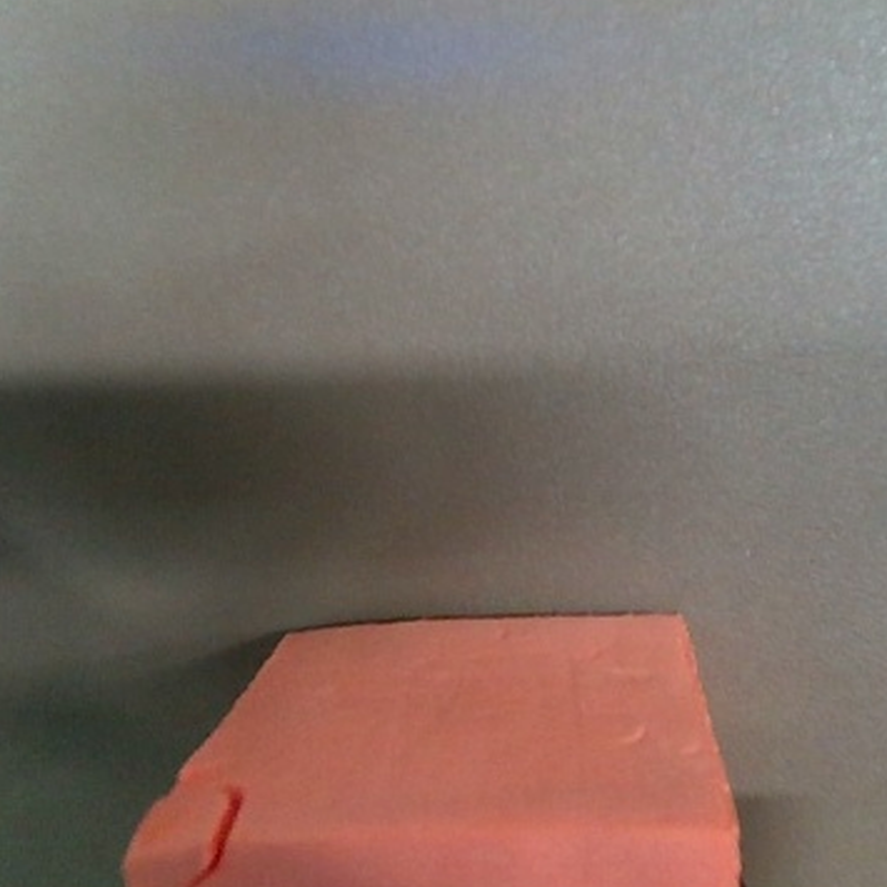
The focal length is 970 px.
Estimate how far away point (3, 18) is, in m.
0.141
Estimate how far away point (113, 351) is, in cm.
15.1
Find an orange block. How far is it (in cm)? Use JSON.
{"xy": [443, 853], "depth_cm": 9.4}
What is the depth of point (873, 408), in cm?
14.4
